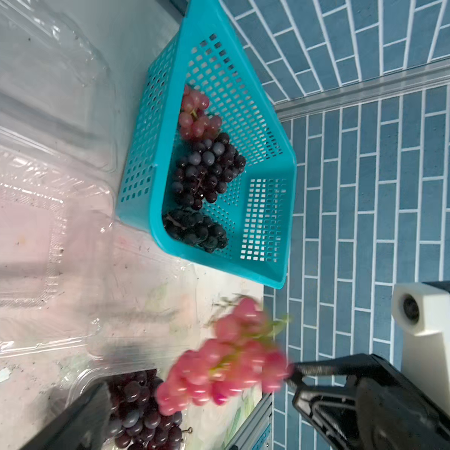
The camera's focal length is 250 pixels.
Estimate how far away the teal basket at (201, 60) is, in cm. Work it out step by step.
Real size ≈ 25.8 cm
Edge pixels: (195, 262), (245, 54)
Size in the image = √((245 − 195)² + (262 − 54)²) = 214 px
Distance = focal length × real size ÷ size in the image = 250 × 25.8 ÷ 214 = 30.1 cm
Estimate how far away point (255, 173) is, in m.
0.549
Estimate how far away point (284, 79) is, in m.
0.566
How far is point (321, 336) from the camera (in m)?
0.659
